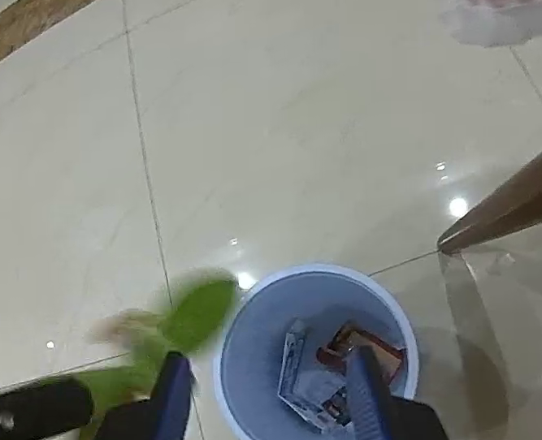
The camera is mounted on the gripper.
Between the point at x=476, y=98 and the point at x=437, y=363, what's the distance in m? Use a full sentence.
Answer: As the crow flies, the point at x=476, y=98 to the point at x=437, y=363 is 0.484m.
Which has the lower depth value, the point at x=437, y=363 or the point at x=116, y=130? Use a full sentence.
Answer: Of the point at x=437, y=363 and the point at x=116, y=130, the one in front from the camera's view is the point at x=437, y=363.
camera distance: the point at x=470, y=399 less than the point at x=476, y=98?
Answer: yep
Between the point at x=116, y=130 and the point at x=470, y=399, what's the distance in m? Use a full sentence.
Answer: The point at x=116, y=130 and the point at x=470, y=399 sit about 0.909m from each other.
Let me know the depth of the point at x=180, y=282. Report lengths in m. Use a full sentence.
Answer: The camera is separated from the point at x=180, y=282 by 0.924m.
